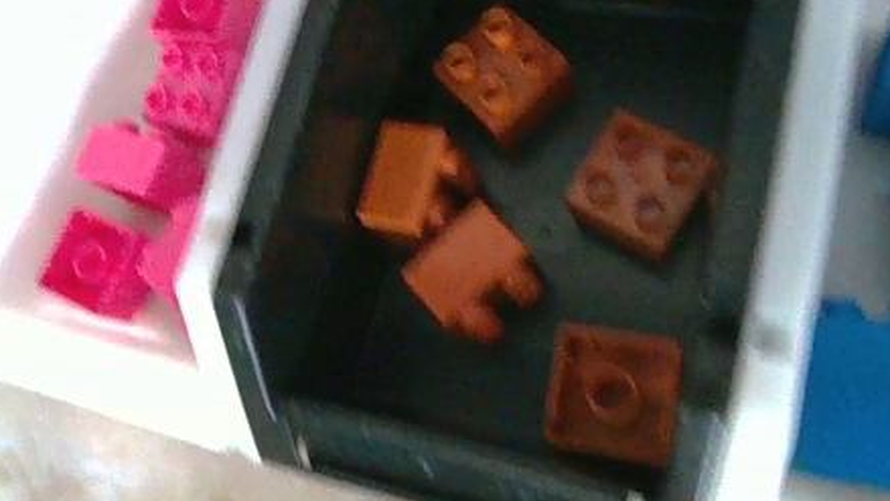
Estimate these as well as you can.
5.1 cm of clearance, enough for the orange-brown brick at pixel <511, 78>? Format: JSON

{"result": true}

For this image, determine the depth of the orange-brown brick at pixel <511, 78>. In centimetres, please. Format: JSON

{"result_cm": 24.7}

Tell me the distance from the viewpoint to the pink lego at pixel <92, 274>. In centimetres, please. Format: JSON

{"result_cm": 27.6}

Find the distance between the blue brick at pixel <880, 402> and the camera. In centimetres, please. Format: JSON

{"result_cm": 18.3}

